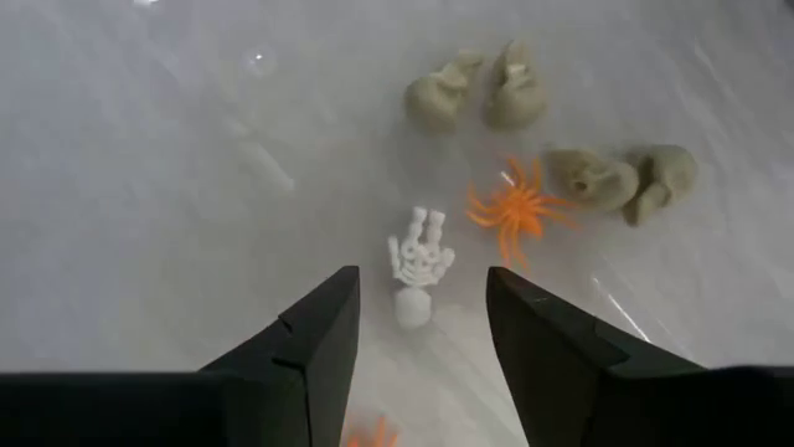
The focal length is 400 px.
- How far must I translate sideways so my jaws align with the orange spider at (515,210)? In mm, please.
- Probably 26 millimeters to the right.
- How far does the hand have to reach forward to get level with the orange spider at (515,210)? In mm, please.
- Roughly 20 millimeters ahead of the tips.
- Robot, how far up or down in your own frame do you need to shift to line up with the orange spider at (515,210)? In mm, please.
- Target offset 16 millimeters up.
